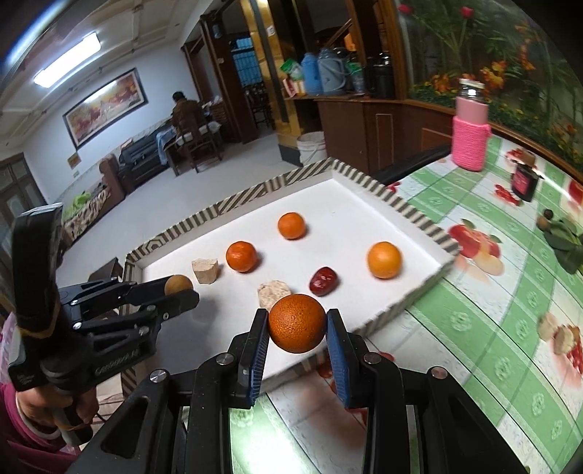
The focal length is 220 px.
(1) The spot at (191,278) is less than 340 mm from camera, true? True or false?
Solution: true
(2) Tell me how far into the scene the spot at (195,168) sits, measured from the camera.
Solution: approximately 2827 mm
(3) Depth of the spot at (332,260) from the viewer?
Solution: approximately 229 mm
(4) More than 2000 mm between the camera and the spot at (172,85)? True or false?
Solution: true
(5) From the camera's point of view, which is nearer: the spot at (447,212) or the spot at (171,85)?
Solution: the spot at (447,212)
